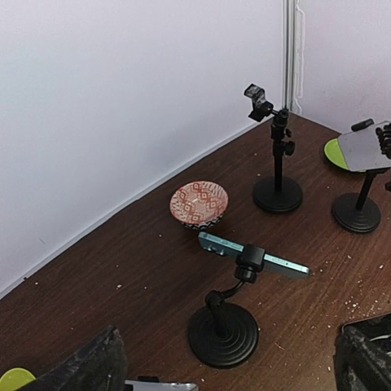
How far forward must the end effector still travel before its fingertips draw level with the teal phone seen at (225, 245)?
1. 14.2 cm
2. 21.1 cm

2

